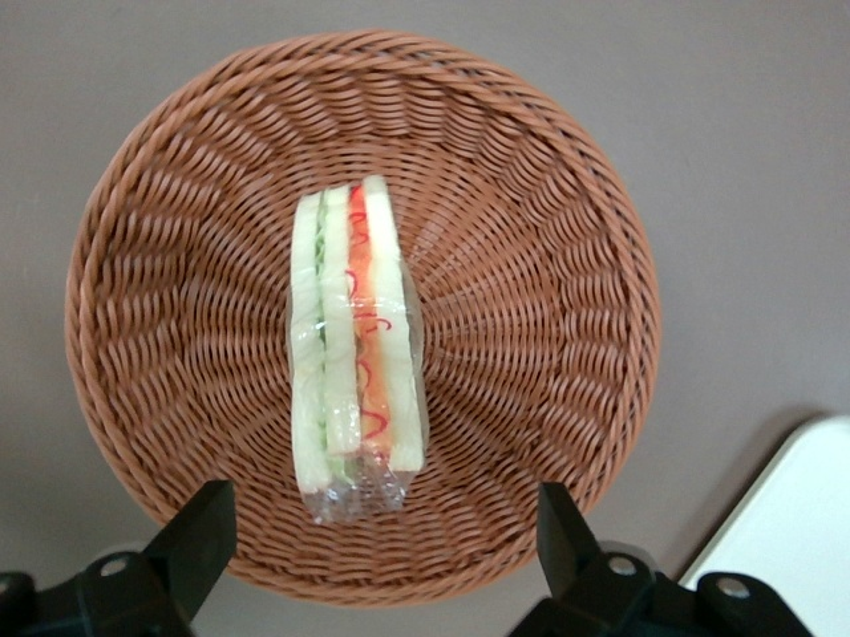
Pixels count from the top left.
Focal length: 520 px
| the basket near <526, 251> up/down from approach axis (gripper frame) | 3 inches up. |
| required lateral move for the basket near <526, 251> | Right. |
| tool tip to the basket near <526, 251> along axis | 5 inches. |
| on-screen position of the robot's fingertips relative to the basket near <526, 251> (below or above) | Below. |
